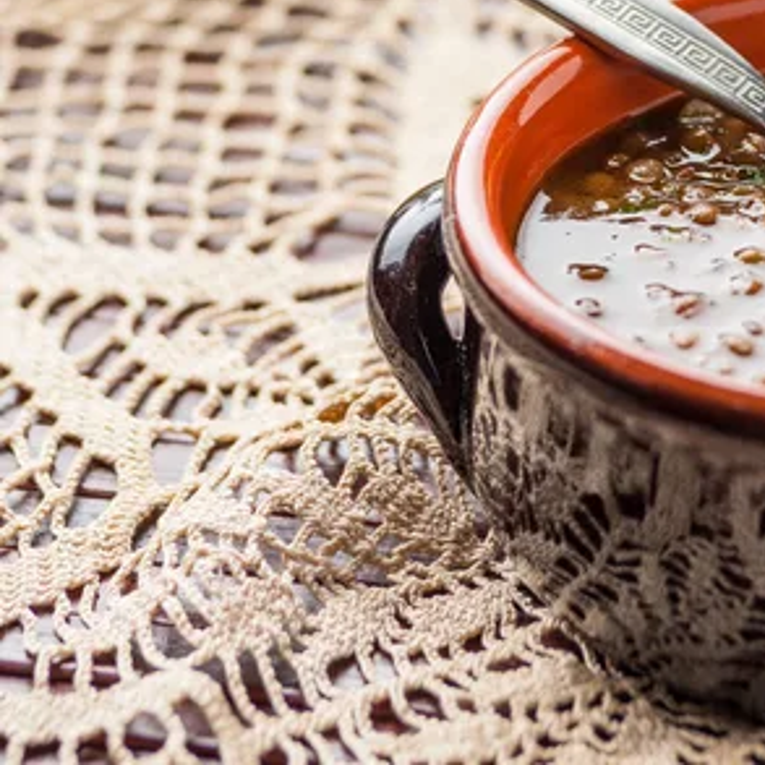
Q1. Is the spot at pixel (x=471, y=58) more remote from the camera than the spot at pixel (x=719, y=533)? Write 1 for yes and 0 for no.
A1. 1

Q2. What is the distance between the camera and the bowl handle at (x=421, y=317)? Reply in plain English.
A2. Somewhere near 57.2 cm.

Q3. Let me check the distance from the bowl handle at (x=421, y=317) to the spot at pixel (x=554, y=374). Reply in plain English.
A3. It comes to 4.5 cm.

